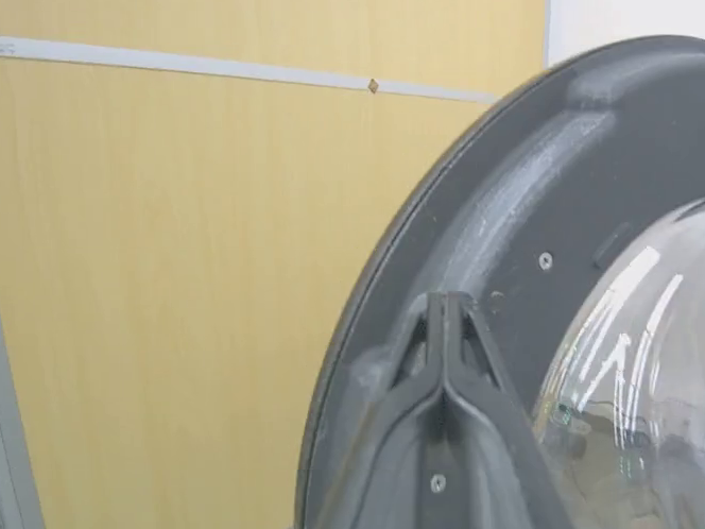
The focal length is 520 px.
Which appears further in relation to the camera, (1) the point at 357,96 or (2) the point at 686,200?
(1) the point at 357,96

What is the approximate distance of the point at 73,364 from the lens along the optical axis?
61.1cm

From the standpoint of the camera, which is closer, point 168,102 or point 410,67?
point 168,102

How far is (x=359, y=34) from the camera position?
769 mm

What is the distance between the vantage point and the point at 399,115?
0.846 meters

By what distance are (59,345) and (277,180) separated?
1.025ft

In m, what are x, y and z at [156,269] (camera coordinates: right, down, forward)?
(-0.223, 0.007, 0.653)

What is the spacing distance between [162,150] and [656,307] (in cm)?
56.1

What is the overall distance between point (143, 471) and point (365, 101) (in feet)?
1.901

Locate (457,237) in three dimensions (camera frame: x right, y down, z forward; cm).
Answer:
(4.3, -1.1, 21.4)

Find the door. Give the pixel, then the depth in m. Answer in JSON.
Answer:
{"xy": [588, 173], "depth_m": 0.213}

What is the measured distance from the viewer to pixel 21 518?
0.599 meters

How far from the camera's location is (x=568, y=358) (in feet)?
0.727

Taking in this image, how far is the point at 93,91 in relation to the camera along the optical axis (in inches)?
22.93

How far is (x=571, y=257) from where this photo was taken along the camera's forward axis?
218mm

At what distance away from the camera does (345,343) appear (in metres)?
0.207

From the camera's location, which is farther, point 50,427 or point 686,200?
point 50,427

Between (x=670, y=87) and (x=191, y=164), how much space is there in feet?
1.796
